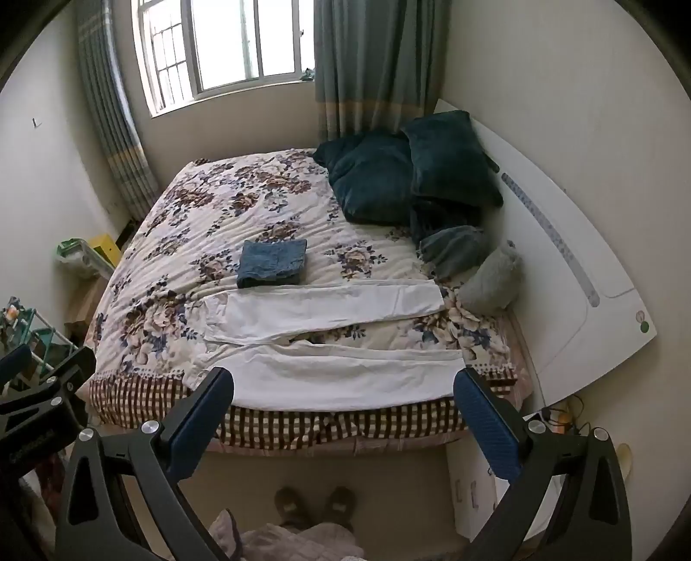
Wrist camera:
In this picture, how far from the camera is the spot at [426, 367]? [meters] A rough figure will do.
0.71 meters

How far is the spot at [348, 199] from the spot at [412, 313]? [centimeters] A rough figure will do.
57 centimeters

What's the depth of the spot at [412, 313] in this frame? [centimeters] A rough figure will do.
82 centimeters

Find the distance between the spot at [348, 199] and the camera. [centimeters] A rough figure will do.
108 centimeters

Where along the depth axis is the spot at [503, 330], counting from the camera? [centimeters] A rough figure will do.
80 centimeters

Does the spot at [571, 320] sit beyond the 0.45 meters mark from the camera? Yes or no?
yes

